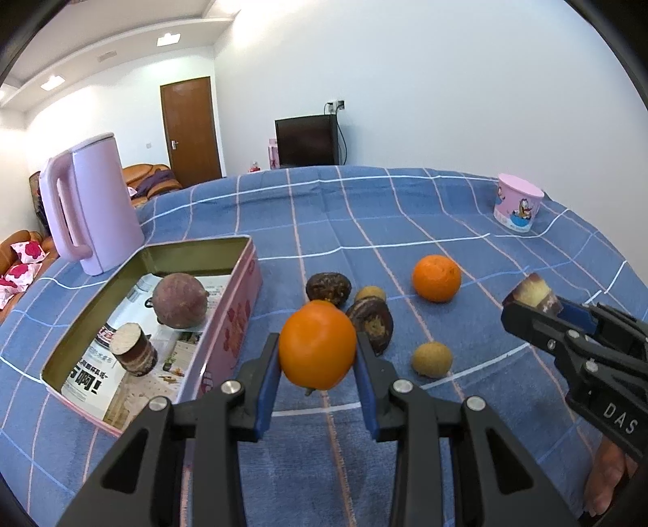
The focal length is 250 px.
### What's the distance from my viewpoint to the surface at column 217, row 91, in inches? Just the number.
120.2

### Has the surface at column 352, row 384 got more than 3 in of space between it and the camera? Answer yes or no.
yes

### please estimate depth for the surface at column 390, row 73
Give it in inches. Just the number.
39.9

### What's the camera's distance to the surface at column 468, row 375, in inches? Just the number.
5.6

### Can you tell how far the surface at column 247, row 91 is from the camera, in inches? Just the number.
91.1

